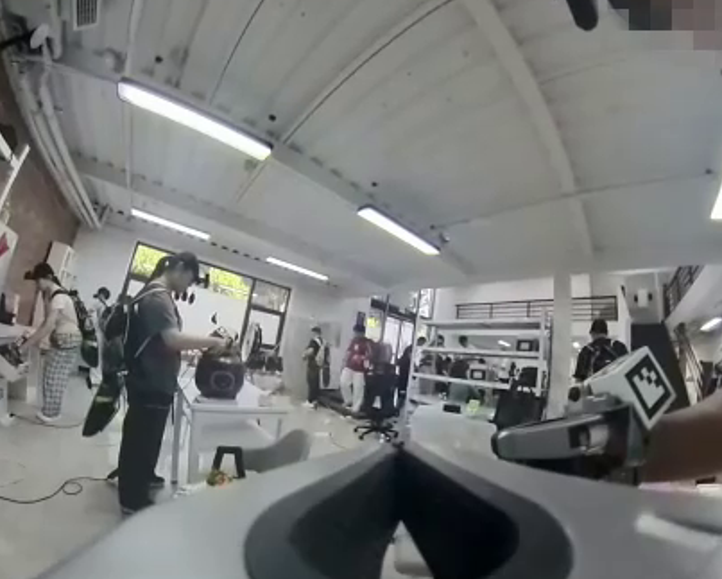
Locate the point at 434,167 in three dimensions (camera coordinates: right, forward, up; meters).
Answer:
(0.658, 2.351, 1.139)

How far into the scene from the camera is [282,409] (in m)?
1.468

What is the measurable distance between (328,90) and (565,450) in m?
2.277

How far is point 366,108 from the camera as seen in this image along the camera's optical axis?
6.151ft

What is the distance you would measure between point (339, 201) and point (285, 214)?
1186mm

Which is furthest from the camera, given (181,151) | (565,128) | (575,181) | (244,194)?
(244,194)

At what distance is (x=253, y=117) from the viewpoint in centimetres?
207.1

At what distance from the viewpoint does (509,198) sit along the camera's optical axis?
97.48 inches

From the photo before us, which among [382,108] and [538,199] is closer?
[382,108]

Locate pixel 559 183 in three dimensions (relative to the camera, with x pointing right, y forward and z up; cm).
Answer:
(181.4, 206.6, 103.1)

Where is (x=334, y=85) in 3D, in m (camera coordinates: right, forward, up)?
(-0.215, 1.700, 1.448)

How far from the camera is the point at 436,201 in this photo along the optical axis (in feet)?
9.390

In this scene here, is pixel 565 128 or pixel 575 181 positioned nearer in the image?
pixel 565 128

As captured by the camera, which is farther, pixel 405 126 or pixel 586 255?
pixel 586 255

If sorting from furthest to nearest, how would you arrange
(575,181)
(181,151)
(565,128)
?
1. (181,151)
2. (575,181)
3. (565,128)

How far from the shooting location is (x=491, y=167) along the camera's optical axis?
2.162m

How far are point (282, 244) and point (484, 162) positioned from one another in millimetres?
3204

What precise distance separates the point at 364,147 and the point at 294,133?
625mm

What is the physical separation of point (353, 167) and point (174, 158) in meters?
2.065

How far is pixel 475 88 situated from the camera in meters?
1.499

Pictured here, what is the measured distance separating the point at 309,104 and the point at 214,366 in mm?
1962

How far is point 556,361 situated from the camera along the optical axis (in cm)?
289.0

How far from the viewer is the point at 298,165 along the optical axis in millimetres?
2441
